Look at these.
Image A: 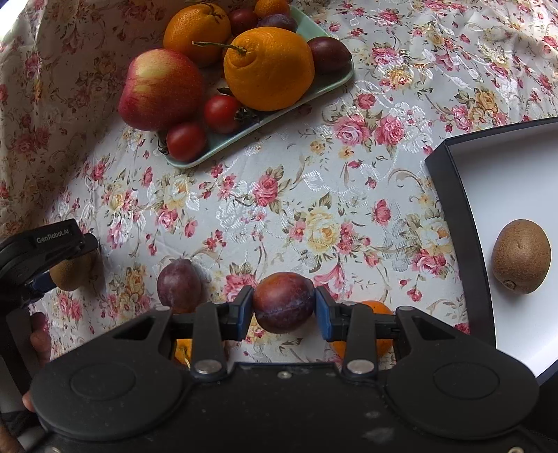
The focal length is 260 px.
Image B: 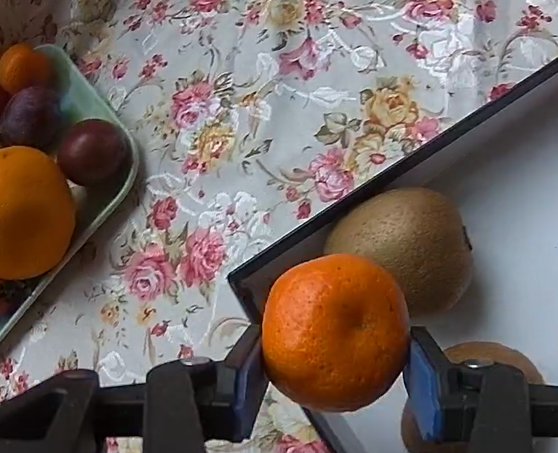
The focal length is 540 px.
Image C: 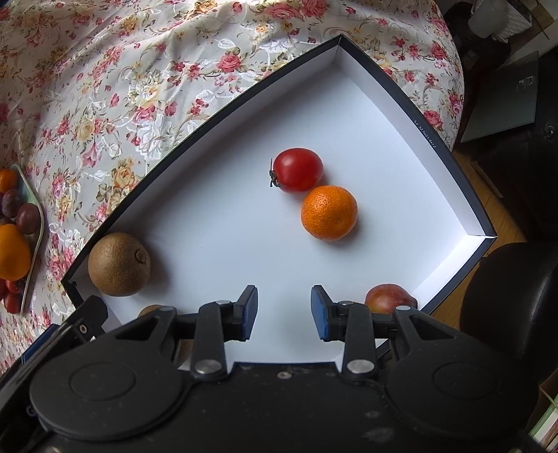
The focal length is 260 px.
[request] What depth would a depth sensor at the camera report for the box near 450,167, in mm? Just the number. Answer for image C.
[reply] 176
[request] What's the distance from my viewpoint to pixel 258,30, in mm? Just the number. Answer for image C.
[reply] 199
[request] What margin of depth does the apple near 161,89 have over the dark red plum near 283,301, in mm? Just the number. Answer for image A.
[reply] 34
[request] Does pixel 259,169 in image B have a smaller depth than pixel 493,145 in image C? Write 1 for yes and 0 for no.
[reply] 1
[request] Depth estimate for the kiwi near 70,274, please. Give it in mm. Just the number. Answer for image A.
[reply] 177
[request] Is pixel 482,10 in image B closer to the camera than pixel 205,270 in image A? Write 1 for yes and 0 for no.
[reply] 0
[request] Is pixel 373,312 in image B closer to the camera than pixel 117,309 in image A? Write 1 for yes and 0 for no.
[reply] 1
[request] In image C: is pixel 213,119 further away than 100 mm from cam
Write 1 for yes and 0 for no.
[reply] 1
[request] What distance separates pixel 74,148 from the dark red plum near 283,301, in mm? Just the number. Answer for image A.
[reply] 328
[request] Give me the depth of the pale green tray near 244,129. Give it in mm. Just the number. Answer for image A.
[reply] 199
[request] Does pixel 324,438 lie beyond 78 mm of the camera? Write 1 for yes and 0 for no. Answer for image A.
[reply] 0
